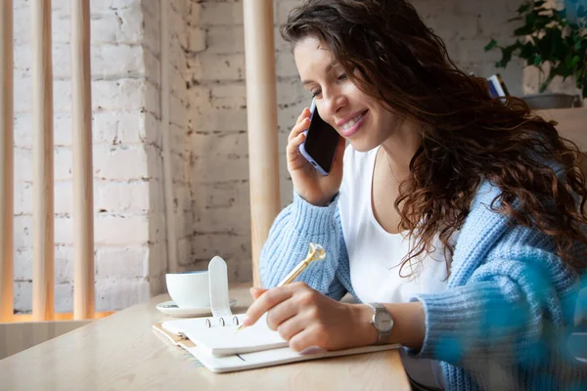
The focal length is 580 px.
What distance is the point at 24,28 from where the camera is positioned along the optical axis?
1.46 meters

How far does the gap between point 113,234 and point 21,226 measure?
0.24m

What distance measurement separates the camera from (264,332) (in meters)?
0.68

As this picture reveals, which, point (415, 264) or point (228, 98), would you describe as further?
point (228, 98)

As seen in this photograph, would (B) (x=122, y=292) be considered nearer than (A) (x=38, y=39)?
No

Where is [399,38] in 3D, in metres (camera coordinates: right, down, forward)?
(0.17, -0.25, 0.92)

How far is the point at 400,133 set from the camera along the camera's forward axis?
1.02 metres

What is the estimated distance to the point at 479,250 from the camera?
769 millimetres

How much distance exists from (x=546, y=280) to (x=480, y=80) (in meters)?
0.42

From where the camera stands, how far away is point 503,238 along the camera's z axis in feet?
2.53

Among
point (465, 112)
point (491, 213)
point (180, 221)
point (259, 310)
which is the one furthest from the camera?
point (180, 221)

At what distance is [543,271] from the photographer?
2.39ft

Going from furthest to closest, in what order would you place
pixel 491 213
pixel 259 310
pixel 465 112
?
pixel 465 112 > pixel 491 213 > pixel 259 310

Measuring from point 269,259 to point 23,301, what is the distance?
743mm

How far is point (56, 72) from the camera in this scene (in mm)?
1434

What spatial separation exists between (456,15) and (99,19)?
43.8 inches

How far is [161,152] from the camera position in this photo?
1564mm

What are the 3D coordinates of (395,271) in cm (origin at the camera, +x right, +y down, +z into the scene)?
(17, 13, 97)

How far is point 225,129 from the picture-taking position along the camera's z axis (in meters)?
1.81

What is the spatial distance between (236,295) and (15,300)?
58 cm

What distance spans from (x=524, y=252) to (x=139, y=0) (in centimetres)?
112

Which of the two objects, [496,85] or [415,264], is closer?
[415,264]

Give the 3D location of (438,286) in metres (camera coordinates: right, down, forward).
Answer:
(0.23, 0.14, 0.92)
